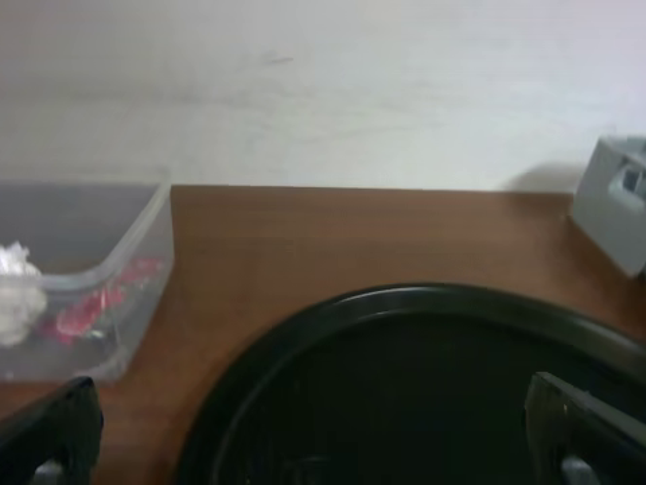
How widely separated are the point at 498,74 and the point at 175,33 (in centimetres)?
40.7

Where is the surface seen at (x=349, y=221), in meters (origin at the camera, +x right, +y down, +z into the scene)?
(0.032, -0.026, 0.548)

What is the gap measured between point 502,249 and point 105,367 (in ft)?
1.359

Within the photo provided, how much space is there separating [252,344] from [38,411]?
0.844 ft

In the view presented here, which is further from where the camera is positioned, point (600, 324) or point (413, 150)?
point (413, 150)

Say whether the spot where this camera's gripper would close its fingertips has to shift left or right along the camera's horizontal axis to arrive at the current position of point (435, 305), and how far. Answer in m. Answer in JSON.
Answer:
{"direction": "right", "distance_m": 0.102}

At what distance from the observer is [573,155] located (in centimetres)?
61.7

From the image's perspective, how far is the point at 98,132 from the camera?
0.588 m

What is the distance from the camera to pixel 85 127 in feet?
1.915

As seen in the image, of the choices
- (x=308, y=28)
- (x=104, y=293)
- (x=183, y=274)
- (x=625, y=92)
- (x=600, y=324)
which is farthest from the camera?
(x=625, y=92)

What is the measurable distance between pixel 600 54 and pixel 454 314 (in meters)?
0.414

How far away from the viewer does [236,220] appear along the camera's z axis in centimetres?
54.3

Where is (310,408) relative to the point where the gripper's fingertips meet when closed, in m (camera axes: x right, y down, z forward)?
(-0.006, 0.079, 0.200)

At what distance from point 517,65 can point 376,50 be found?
18.1cm

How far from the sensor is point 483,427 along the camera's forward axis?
0.940ft

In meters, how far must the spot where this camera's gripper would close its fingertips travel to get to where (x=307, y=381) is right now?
0.230

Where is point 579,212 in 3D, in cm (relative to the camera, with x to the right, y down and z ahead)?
(32.6, -3.8, 55.7)

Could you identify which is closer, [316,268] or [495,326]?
[495,326]

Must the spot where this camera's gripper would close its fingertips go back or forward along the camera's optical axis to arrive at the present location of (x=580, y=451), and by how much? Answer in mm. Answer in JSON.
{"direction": "back", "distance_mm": 18}

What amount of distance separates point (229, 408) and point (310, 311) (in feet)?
0.349

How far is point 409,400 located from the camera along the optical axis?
0.999 feet

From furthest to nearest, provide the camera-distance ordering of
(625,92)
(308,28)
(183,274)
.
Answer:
(625,92) → (308,28) → (183,274)

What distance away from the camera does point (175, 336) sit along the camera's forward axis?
0.358m

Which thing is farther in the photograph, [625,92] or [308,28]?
[625,92]

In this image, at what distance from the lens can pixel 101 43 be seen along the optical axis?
0.532 meters

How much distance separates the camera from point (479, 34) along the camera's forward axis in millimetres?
535

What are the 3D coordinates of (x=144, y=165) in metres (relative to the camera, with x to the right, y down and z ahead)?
(-0.252, -0.109, 0.614)
